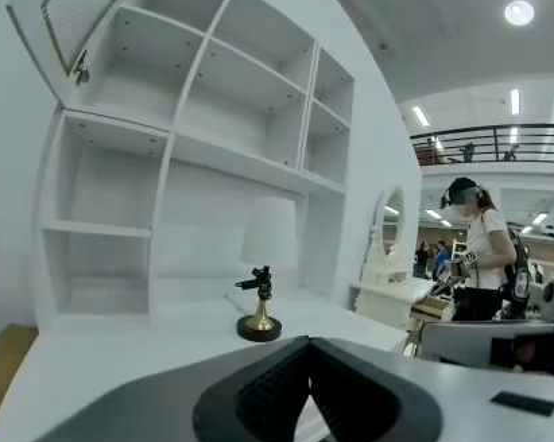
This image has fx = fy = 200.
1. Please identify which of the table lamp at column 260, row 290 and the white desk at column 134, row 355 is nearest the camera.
The white desk sits closer.
